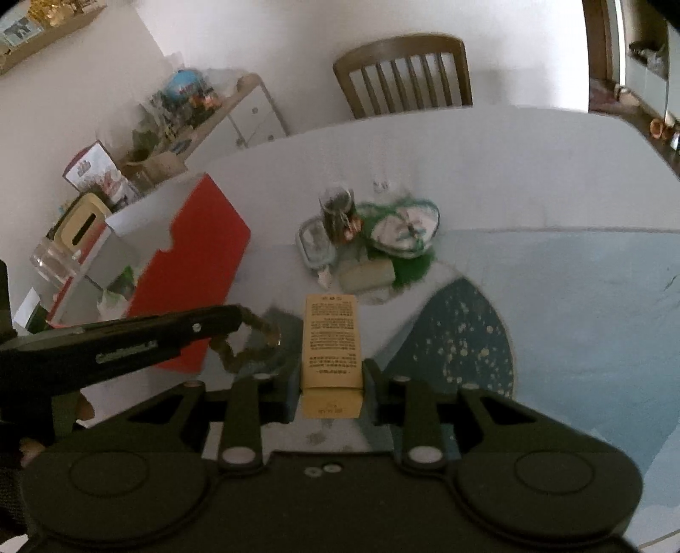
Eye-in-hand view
Seen from the camera, point [239, 175] lies further off than point [562, 117] by about 20.8 cm.
Measured from the camera, the farther of point [207, 133] and point [423, 109] is point [423, 109].
The z-distance from the camera to point [208, 39] is 87.1 cm.
